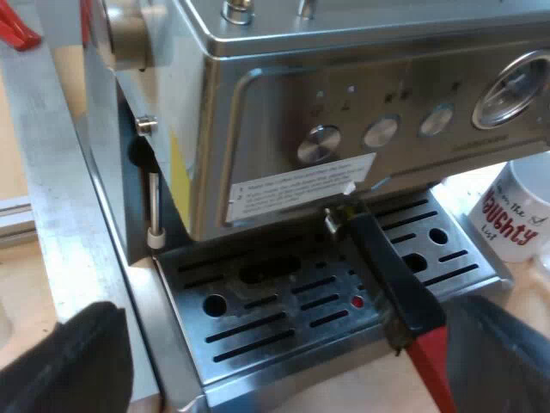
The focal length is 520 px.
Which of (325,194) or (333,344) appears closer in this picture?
(325,194)

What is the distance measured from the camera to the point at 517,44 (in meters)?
0.211

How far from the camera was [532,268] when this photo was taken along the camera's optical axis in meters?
0.552

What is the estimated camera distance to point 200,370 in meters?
0.359

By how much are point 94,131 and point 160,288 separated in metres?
0.136

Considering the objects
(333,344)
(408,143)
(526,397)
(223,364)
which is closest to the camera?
(526,397)

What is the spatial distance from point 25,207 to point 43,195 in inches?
1.14

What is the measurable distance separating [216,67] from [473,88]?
0.391 feet

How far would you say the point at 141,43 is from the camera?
0.212 meters

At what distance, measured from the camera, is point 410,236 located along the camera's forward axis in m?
0.474

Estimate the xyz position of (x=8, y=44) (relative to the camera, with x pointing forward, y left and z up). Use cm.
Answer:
(53.2, 27.8, 17.8)

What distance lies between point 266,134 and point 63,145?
1.121 feet

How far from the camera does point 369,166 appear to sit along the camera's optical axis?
23.4cm

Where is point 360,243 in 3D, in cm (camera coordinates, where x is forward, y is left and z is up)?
(27.7, -4.2, -1.3)

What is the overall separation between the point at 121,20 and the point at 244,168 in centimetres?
7.7

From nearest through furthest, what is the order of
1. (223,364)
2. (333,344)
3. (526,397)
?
(526,397)
(223,364)
(333,344)

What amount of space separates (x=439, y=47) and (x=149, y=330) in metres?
0.276

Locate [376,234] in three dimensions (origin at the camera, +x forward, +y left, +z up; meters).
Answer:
(0.281, -0.051, -0.008)

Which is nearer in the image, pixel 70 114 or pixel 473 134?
pixel 473 134

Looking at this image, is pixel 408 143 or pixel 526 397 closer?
pixel 526 397

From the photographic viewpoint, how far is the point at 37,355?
0.091 meters

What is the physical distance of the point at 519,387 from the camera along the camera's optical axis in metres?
0.089

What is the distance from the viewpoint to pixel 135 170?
33.5 centimetres
